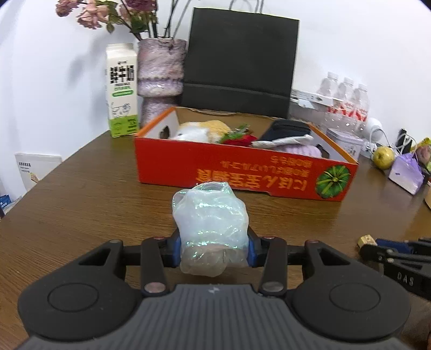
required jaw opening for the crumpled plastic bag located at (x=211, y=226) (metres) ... 0.04
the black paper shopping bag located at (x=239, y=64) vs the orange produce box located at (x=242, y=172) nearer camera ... orange produce box
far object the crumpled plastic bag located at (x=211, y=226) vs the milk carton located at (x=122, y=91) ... milk carton
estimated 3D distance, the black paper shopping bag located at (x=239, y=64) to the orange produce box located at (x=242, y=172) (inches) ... 11
